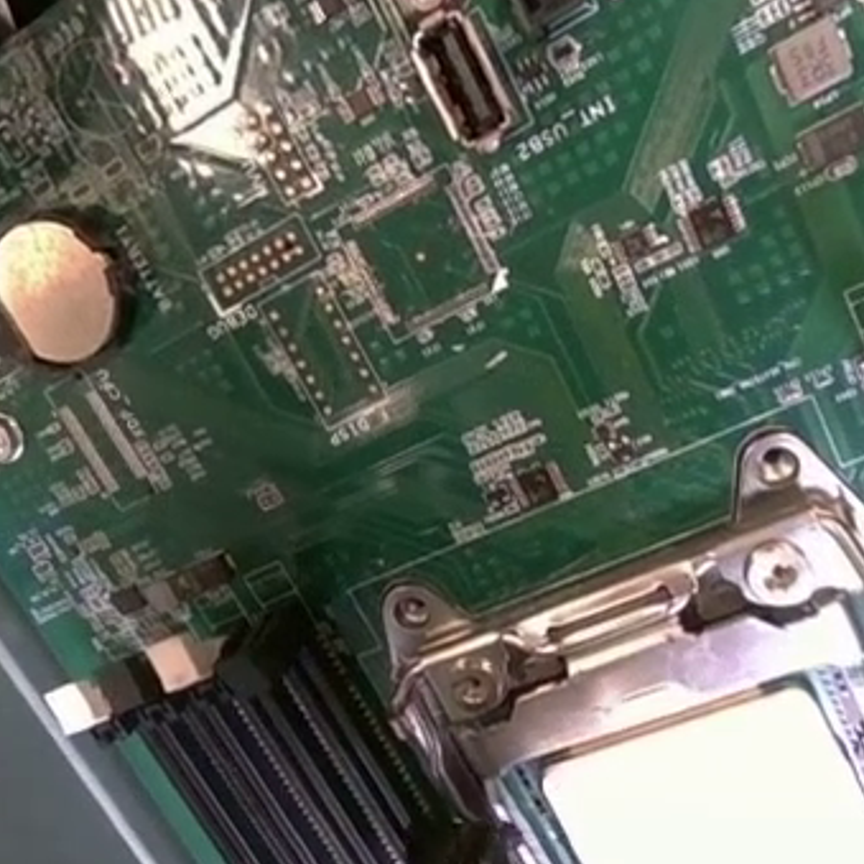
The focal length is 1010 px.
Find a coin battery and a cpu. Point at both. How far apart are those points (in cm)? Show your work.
Coin battery: at (49, 291), depth ~ 14.1 cm
Cpu: at (712, 801), depth ~ 14.7 cm
Gap across the image ~ 12.1 cm
Depth gap = 14.7 - 14.1 = 0.6 cm
Distance = sqrt(gap across the image**2 + depth gap**2) = sqrt(12.1**2 + 0.6**2) = 12.1 cm
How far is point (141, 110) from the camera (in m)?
0.134
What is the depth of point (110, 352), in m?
0.148
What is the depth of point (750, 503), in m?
0.136
